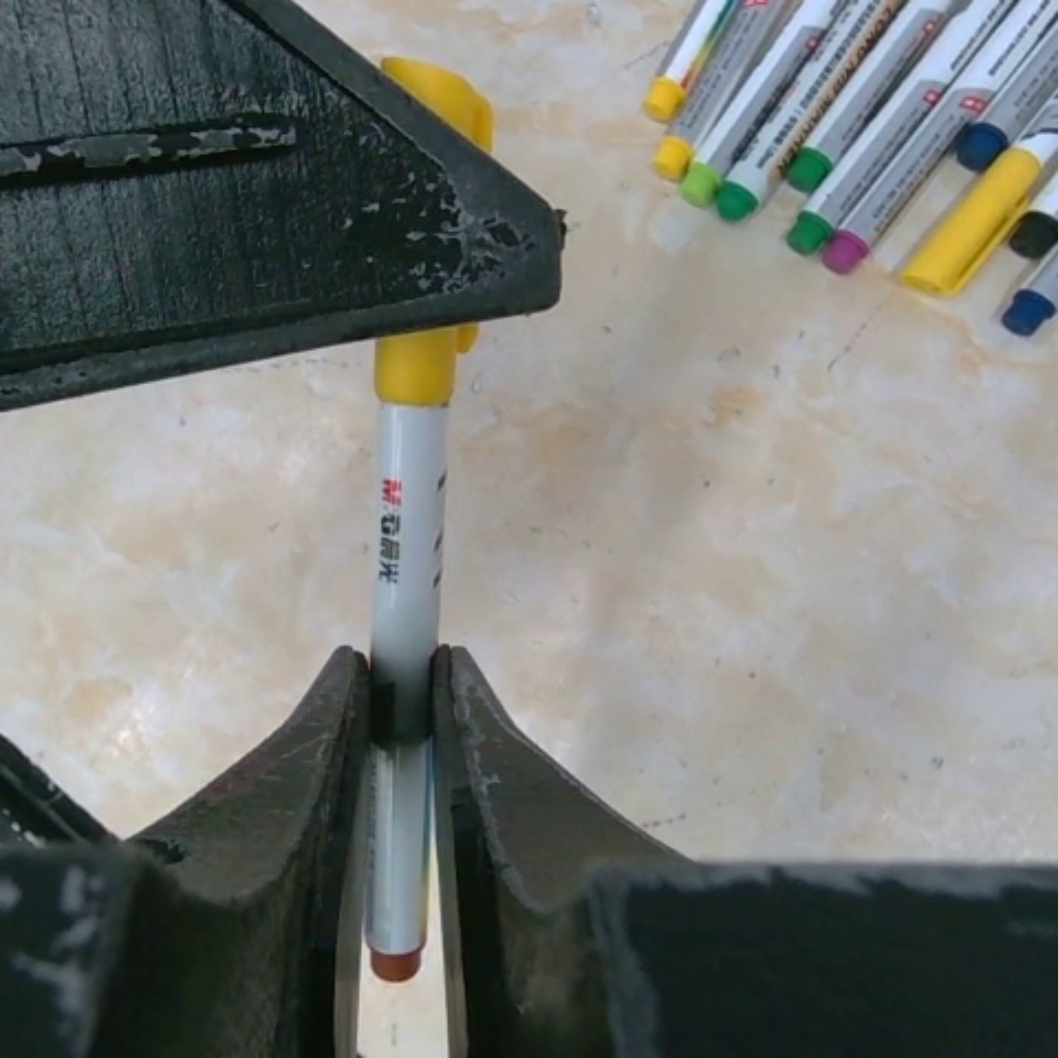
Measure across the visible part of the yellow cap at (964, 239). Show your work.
True span ~ 4.4 cm
Endpoints: (922, 290), (1035, 155)
Apparent span = sqrt((1035 - 922)**2 + (290 - 155)**2) = 176 px
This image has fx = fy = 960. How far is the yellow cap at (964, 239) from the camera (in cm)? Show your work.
Depth = focal length * true span / apparent span = 960 * 4.4 / 176 = 24.0 cm
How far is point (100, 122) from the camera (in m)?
0.10
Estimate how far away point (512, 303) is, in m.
0.12
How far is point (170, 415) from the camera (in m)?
0.31
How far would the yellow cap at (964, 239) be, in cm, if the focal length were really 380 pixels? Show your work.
Depth = focal length * true span / apparent span = 380 * 4.4 / 176 = 9.5 cm
